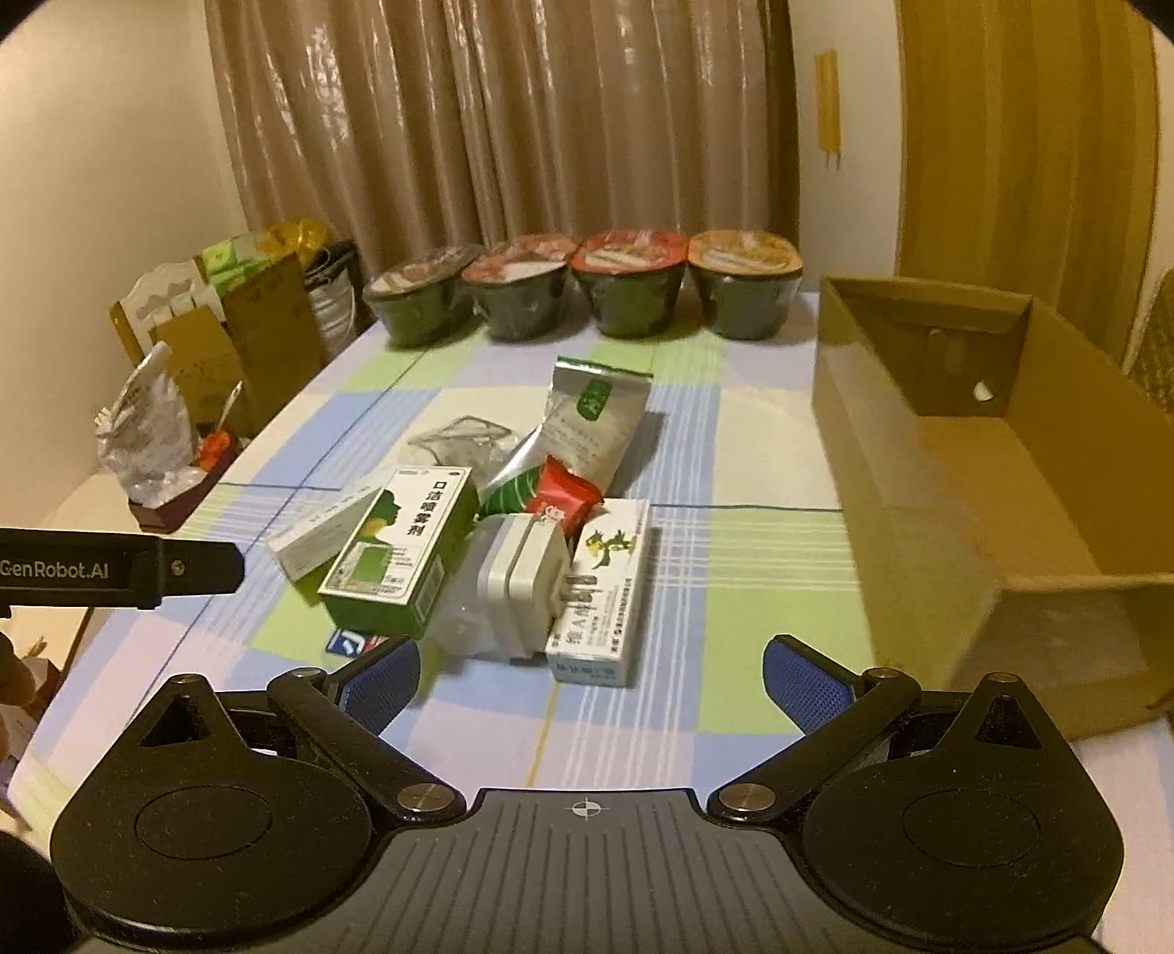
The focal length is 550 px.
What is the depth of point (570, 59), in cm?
112.2
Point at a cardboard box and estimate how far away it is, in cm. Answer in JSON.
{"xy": [1000, 465], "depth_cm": 36.8}
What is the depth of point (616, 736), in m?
0.256
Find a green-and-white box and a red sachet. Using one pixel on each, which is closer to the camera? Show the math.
Green-and-white box: at (593, 637), depth ≈ 27.3 cm
Red sachet: at (564, 498), depth ≈ 34.2 cm
Comparison: 27.3 < 34.2
Closer to the camera: green-and-white box
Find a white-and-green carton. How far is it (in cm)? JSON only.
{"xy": [385, 581], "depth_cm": 27.0}
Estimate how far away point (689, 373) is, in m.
0.531
